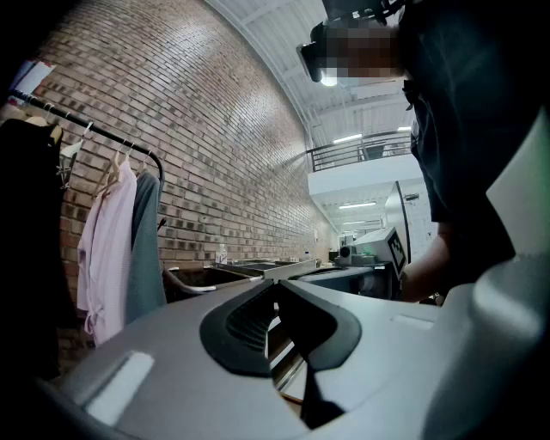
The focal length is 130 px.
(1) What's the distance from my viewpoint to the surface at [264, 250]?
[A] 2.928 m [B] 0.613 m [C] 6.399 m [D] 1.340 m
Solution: D
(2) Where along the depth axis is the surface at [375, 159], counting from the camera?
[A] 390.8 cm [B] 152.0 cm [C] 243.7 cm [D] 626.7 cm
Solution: C
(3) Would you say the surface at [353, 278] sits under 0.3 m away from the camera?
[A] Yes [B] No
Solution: A
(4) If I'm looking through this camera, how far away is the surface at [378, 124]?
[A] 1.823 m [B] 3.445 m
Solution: B
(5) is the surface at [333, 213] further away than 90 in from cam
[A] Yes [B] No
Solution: A
